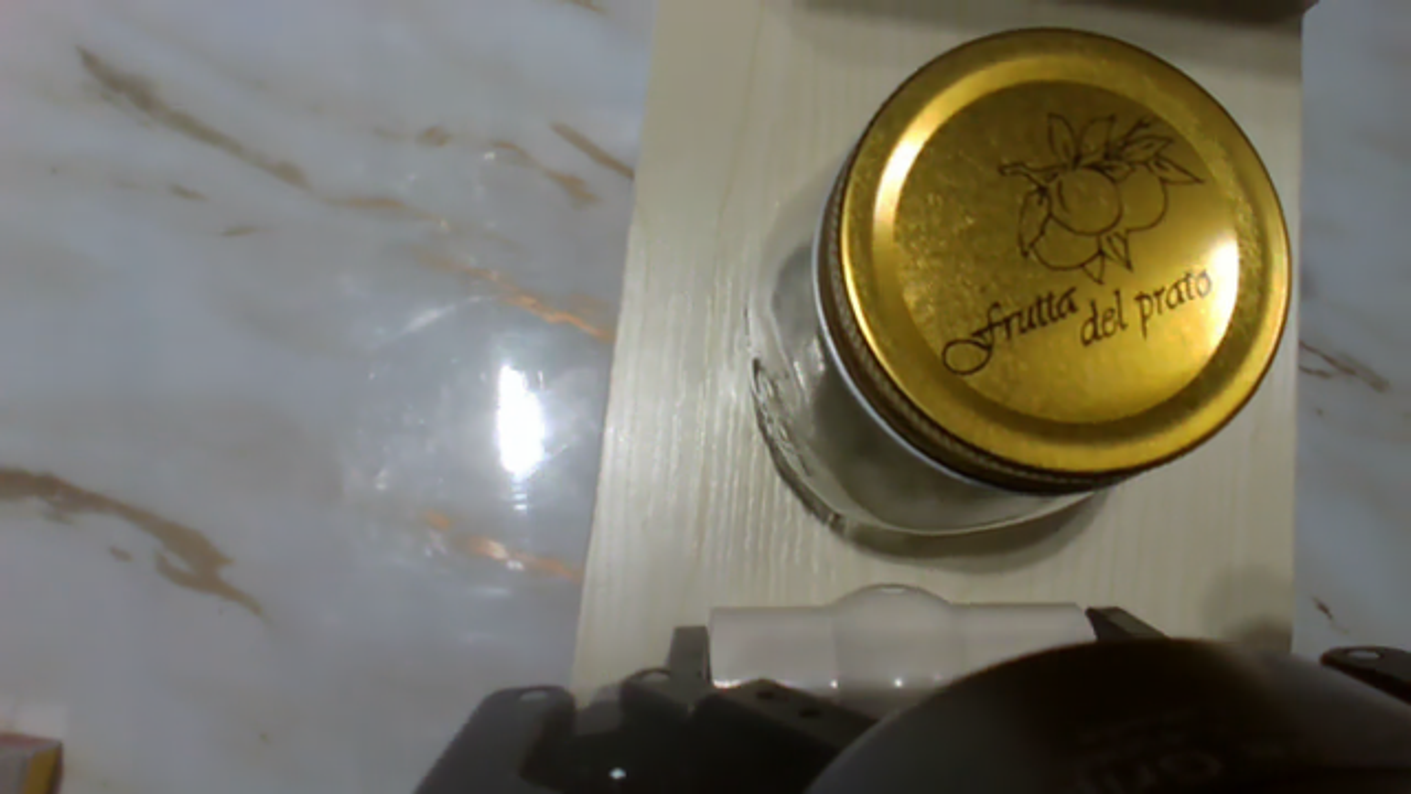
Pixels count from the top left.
How wide must the gripper open to fit around the jar seen at (1021, 294)? No need to be exact. Write numbers in words. -> Seven centimetres.
Depth to the jar seen at (1021, 294), please. No need to be exact. Write numbers in words. -> Fifteen centimetres.
